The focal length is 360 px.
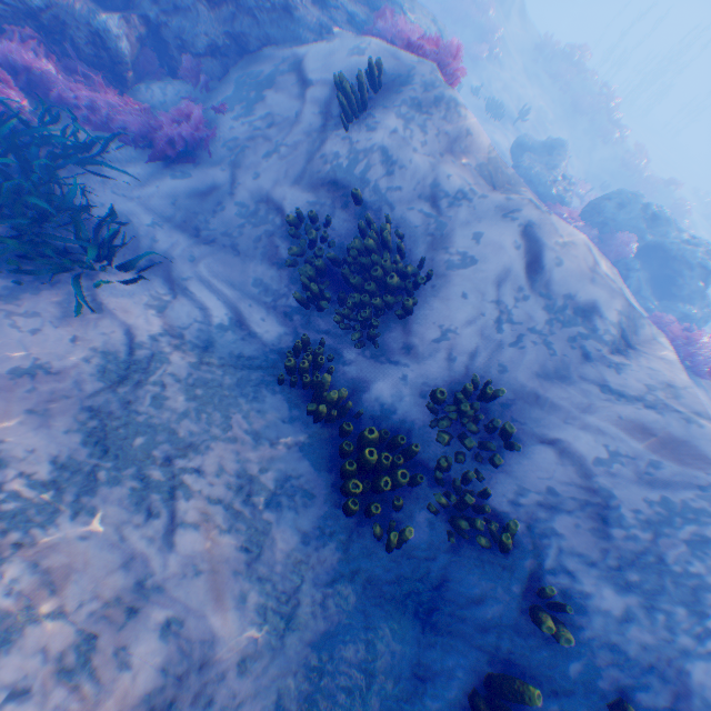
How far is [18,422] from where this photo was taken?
4.01 metres

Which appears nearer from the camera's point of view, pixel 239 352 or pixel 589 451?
pixel 589 451

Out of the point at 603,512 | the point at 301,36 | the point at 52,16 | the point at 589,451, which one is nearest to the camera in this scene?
the point at 603,512

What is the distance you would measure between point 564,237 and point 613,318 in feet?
5.25

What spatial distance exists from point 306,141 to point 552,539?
24.5 ft

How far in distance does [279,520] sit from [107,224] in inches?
224

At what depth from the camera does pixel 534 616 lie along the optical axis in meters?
3.70

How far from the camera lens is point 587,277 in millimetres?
5805

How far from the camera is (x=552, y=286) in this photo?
5.75 metres

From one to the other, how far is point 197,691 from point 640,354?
276 inches

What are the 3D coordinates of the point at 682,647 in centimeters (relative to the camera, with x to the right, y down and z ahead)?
(334, 298, 363)

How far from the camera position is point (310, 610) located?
12.5 ft

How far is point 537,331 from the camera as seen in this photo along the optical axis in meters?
5.61

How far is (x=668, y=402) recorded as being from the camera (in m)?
4.93

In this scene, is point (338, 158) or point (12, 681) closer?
point (12, 681)

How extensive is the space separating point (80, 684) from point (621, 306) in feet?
26.0

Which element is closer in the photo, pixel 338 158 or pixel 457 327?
pixel 457 327

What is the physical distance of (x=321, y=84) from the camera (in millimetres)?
6867

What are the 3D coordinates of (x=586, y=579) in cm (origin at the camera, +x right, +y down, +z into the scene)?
(260, 252, 401)

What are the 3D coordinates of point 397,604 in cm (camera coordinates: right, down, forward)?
(48, 290, 413)

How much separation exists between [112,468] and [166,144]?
6459mm

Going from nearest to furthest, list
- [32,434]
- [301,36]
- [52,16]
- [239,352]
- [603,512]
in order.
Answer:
[32,434] → [603,512] → [239,352] → [52,16] → [301,36]

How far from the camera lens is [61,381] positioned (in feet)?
14.7
